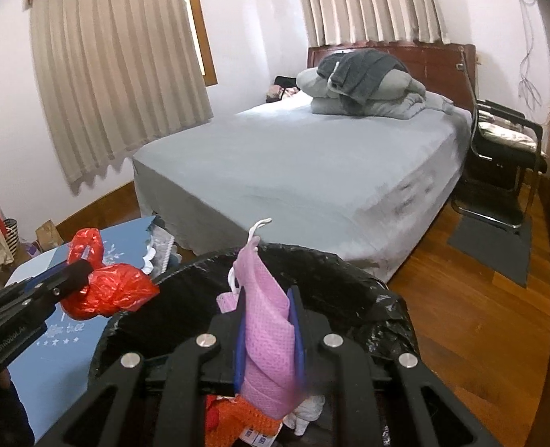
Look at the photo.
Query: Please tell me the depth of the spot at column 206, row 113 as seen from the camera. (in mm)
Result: approx. 2244mm
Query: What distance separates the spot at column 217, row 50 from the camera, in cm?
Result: approx. 213.7cm
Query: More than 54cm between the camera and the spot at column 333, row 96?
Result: yes
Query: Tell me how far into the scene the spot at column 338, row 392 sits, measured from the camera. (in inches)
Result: approx. 2.1in
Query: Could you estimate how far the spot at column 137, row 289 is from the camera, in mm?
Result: approx. 145mm
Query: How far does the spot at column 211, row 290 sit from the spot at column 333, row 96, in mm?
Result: approx. 1402mm
